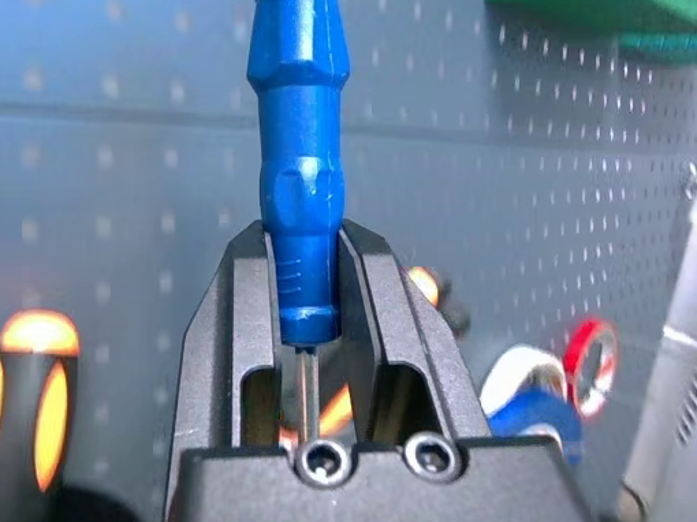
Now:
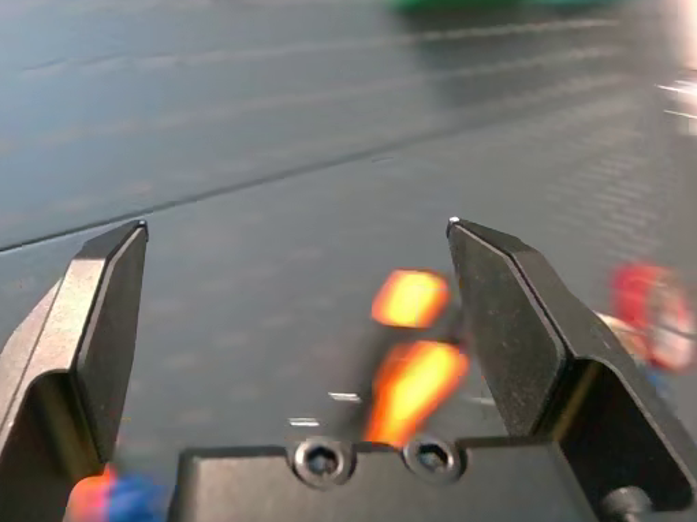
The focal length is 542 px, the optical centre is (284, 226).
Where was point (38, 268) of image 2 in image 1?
[49, 146]
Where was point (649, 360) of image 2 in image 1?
[572, 407]
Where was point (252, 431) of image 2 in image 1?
hidden
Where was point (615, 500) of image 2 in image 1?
on the gripper
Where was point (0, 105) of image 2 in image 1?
out of view
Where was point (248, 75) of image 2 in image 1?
hidden
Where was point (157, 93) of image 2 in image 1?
out of view
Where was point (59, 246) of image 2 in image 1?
[76, 130]
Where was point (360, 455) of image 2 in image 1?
on the gripper
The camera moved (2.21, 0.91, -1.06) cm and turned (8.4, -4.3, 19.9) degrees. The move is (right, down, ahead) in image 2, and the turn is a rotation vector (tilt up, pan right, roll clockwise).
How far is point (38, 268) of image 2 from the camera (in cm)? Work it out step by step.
Match in image 1: (49, 146)
Lens distortion: small
Without the rotation = (49, 146) rotated by (-8.4, 4.3, -19.9) degrees = (96, 301)
Disparity in x = 96 - 38 = 58 px
Pixels from centre = 96 - 284 = -188 px
Depth = (focal length * move right - pixels from centre * move ahead) / disparity = (542 * 2.21 - (-188) * (-1.06)) / 58 = (1197.82 - 199.28) / 58 = 998.54 / 58 = 17.2 cm
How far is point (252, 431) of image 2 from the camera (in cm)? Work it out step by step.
Match in image 1: hidden, so can't triangulate
Depth ≈ 19.9 cm
